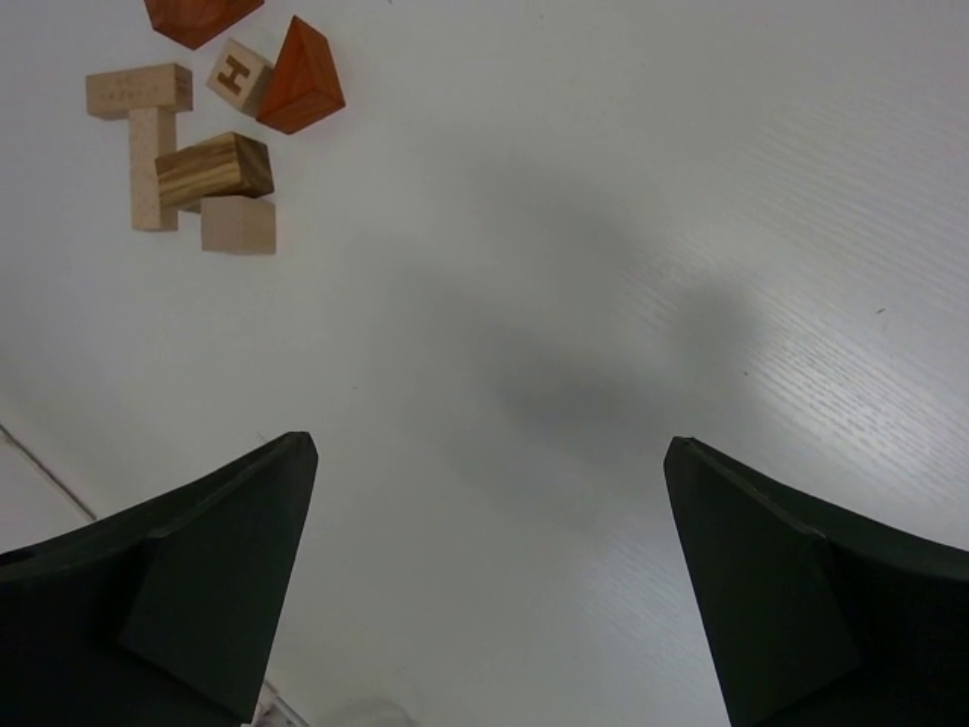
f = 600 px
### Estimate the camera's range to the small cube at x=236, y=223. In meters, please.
0.334 meters

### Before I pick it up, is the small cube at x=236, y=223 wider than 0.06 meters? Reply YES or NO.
NO

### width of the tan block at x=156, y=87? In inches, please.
1.0 inches

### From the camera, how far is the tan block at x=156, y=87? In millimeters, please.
363 millimeters

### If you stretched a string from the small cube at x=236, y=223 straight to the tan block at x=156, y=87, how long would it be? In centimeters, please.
11.5 centimeters

